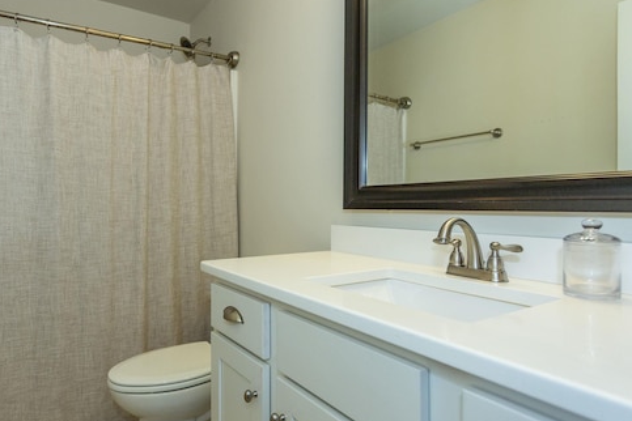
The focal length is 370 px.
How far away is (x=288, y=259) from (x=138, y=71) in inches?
51.1

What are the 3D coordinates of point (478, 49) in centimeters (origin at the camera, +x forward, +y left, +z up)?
(105, -44, 44)

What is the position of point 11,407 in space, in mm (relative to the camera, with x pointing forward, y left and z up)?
(1468, 1270, -819)

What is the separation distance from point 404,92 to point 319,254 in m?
0.61

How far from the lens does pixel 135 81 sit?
1.76 m

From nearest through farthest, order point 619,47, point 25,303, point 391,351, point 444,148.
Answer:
point 391,351
point 619,47
point 444,148
point 25,303

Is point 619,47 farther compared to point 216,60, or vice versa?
point 216,60

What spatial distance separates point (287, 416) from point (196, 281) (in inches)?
49.7

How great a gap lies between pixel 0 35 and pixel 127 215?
0.90 m

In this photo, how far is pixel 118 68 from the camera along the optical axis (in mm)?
1722

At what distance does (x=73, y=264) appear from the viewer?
5.23 ft

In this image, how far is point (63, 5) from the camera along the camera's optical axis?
2.15m

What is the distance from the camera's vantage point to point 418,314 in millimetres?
608

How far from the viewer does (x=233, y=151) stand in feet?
6.73

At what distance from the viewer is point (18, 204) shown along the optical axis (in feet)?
4.86

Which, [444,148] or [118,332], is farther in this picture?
[118,332]

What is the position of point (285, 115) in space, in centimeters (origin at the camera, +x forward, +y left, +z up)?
(170, 14, 43)

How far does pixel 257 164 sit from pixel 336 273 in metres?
1.11

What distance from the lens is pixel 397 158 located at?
123 centimetres

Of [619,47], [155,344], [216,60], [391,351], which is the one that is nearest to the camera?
[391,351]

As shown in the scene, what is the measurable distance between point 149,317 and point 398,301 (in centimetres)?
130

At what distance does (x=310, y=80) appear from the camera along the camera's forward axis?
1547mm

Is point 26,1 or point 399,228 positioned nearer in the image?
point 399,228
